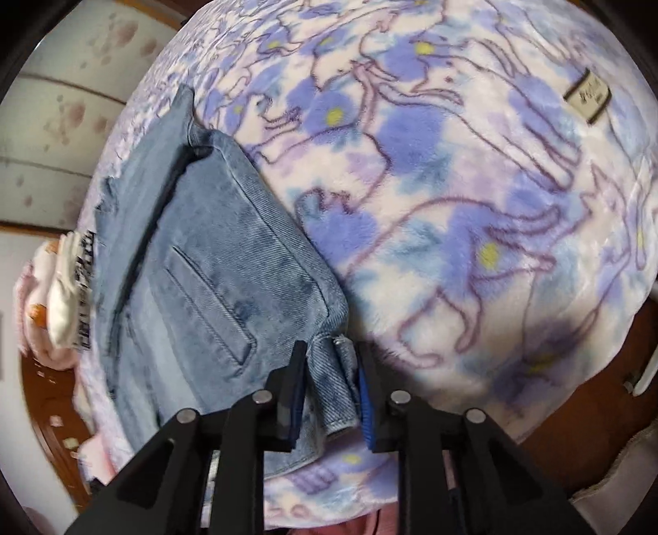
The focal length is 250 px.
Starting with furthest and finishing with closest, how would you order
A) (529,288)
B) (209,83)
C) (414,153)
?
(209,83), (414,153), (529,288)

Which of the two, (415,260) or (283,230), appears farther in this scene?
(283,230)

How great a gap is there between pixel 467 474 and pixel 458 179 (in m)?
0.116

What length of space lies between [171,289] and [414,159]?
0.210 meters

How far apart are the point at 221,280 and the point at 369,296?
0.327ft

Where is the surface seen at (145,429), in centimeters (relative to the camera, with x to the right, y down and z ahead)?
(-28.8, 22.8, 26.4)

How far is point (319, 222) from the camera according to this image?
0.133 m

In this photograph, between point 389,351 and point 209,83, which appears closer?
point 389,351

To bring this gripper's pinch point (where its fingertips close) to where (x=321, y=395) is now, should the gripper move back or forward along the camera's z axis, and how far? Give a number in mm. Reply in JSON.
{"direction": "back", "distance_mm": 28}

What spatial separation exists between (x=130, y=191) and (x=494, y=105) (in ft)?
1.560

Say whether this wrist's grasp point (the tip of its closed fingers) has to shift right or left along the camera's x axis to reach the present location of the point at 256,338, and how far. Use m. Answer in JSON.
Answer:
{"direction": "left", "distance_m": 0.045}

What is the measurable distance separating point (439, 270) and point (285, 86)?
17.9cm

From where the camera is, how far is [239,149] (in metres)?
0.170

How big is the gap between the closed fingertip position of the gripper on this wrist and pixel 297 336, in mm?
20

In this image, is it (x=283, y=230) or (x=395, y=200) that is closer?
(x=395, y=200)

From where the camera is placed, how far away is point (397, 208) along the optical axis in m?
0.113

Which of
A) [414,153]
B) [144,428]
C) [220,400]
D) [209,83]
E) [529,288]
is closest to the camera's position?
[529,288]

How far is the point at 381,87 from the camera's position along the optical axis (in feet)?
0.381

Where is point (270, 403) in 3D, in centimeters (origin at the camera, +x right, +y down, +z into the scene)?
(-2.0, 4.0, 7.6)

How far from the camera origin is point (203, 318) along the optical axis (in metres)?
0.166

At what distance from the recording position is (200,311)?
6.67 inches

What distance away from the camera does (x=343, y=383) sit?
0.101 meters

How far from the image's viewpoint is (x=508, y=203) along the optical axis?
89 millimetres

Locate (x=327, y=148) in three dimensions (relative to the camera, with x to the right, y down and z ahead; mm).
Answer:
(-1, -78, 133)

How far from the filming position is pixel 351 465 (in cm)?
12.0

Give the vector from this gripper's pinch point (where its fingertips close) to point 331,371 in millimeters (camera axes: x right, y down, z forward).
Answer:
(0, 1, -26)

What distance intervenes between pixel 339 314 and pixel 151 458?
0.098 metres
